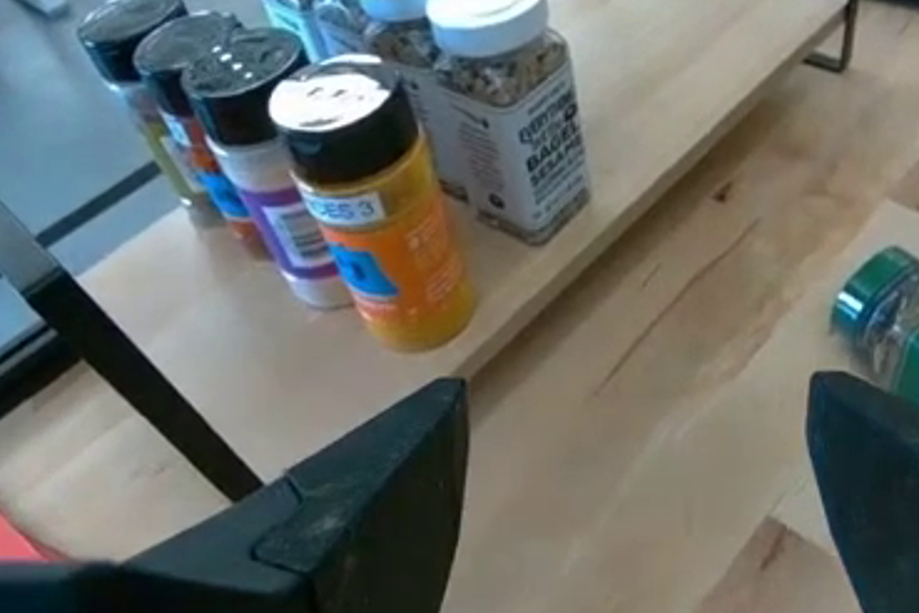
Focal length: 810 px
Seen from the camera, does reaching the round green lid at column 890, row 265 from its right put the hand between the black lid at column 133, row 13 and the round green lid at column 890, row 265? Format: JSON -> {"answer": "no"}
If this photo were cropped to just its left half, would most of the round green lid at column 890, row 265 survive the crop? Format: JSON -> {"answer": "no"}
Reading the photo right to left like a line of Arabic text, do you come to the black lid at column 133, row 13 before or after the photo's centre? Format: JSON -> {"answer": "after"}
Scanning the photo from top to bottom, which of the black lid at column 133, row 13 or the round green lid at column 890, row 265 would you reach last? Format: JSON -> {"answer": "the round green lid"}
With y measured upward from the image's bottom edge, which of the black lid at column 133, row 13 or the round green lid at column 890, row 265 comes first when sorting by y descending? Format: JSON -> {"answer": "the black lid"}
